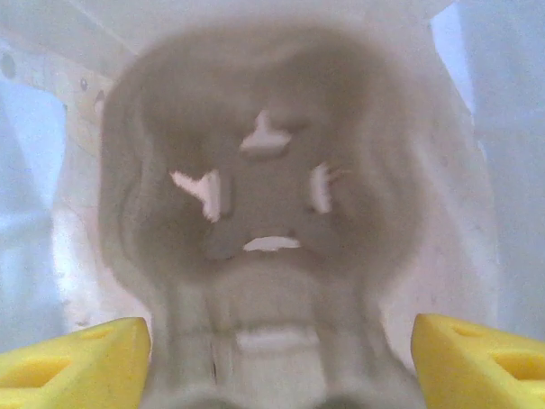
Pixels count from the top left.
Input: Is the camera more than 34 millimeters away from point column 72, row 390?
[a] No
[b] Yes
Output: b
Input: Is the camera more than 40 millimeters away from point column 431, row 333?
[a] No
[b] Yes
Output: b
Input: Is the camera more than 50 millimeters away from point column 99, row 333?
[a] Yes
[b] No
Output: a
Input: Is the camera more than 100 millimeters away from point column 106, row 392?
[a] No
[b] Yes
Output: a
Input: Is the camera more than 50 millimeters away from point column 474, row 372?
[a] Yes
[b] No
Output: a
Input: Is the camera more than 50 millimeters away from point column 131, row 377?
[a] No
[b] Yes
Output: b
